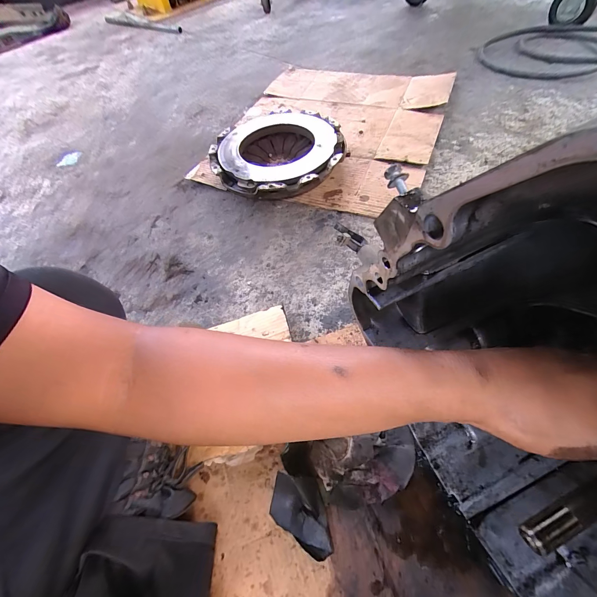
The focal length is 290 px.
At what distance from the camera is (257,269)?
554mm

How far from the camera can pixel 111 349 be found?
0.21 metres

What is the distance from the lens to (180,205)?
26.75 inches

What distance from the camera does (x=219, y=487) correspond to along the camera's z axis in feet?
1.20

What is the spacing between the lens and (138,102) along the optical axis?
0.99 metres

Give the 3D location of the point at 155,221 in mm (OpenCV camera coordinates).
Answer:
(-324, -176, 654)

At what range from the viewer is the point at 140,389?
20.9cm

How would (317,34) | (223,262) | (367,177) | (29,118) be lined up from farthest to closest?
(317,34)
(29,118)
(367,177)
(223,262)

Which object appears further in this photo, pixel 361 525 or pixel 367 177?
pixel 367 177

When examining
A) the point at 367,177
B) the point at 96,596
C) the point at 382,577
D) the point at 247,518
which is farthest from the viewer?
the point at 367,177

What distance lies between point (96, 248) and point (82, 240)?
2.71 inches

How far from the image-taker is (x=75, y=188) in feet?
2.53

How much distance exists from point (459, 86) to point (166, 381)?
106.8 centimetres

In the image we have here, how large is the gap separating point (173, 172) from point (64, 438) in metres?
0.70

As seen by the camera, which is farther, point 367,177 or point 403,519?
point 367,177

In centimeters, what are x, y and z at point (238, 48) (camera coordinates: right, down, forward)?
(-24.3, -100.5, 116.0)

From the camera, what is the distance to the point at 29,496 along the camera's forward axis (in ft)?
0.74

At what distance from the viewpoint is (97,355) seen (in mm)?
201

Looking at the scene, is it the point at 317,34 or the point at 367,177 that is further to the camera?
the point at 317,34

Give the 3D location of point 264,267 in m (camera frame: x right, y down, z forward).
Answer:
(-0.067, -0.060, 0.556)

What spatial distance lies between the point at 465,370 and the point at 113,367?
0.24 metres

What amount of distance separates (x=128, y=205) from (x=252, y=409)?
2.276 ft

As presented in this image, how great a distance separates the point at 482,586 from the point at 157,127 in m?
1.20
